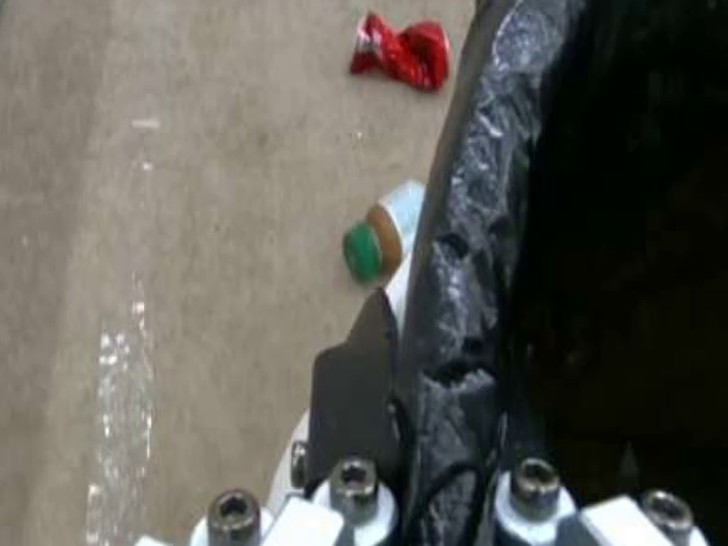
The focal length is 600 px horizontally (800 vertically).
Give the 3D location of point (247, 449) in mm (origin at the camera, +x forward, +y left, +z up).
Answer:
(507, 100, -114)

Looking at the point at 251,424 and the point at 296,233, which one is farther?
the point at 296,233

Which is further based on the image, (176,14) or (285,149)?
(176,14)

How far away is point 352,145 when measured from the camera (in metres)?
0.703

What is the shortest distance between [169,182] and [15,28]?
30.9 cm

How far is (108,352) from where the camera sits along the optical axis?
548 mm

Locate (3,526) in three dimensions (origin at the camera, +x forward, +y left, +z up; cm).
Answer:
(46.1, 29.0, -15.3)

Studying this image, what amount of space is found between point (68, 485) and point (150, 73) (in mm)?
413

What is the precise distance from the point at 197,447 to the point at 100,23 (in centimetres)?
49.9

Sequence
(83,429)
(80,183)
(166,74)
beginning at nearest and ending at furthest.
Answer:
1. (83,429)
2. (80,183)
3. (166,74)

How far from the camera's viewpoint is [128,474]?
490mm

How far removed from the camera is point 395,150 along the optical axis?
2.302 ft

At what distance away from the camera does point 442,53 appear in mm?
729

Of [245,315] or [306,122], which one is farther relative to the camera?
[306,122]

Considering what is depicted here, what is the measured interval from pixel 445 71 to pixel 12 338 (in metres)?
0.522

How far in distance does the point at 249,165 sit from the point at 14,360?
0.282 m

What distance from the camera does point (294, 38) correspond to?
79.7cm

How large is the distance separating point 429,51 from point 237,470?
0.437 m

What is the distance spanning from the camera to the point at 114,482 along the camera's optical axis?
1.595ft

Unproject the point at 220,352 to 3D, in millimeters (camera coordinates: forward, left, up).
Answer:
(555, 134, -56)

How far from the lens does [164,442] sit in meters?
0.506

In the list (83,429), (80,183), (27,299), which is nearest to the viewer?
(83,429)

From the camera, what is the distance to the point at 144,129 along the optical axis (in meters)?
0.698
